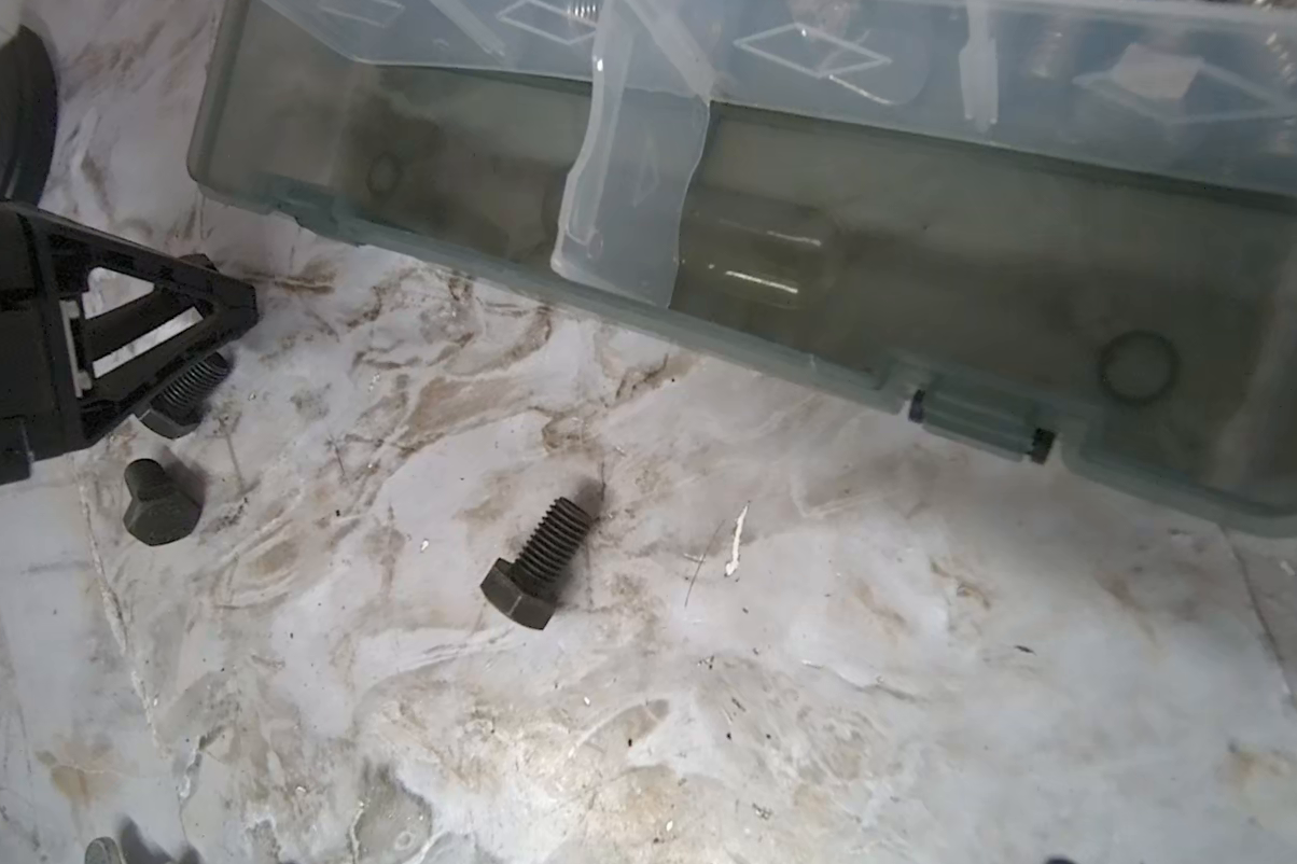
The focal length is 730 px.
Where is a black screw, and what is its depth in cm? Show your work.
Pixel: (519, 585)
Endpoints: (506, 614), (578, 506)
Size in pixels = √((578 − 506)² + (614 − 506)²) = 130 px
True size ≈ 3.5 cm
Depth = focal length × true size ÷ size in pixels = 730 × 3.5 ÷ 130 = 19.7 cm
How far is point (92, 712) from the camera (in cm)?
31.7
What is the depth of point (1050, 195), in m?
0.17
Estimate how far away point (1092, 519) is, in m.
0.16
